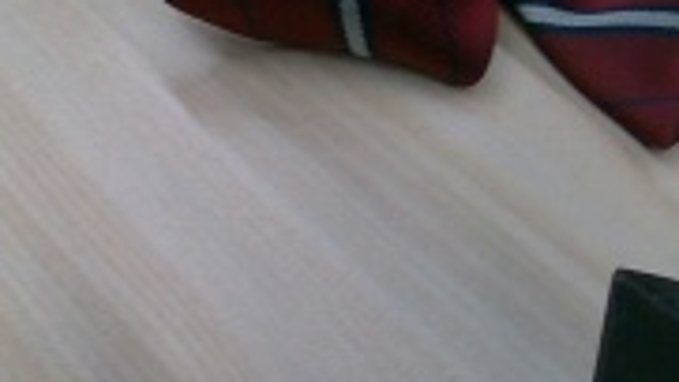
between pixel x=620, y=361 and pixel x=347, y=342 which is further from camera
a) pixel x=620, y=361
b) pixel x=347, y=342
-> b)
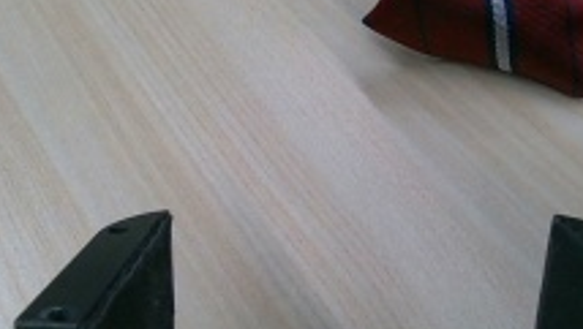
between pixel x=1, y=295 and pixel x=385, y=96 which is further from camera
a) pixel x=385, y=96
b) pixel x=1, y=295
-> a)
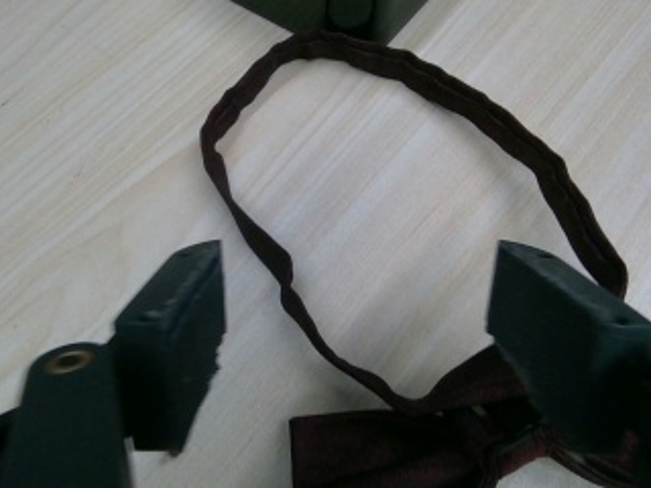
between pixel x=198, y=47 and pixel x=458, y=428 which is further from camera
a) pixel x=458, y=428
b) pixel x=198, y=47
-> b)
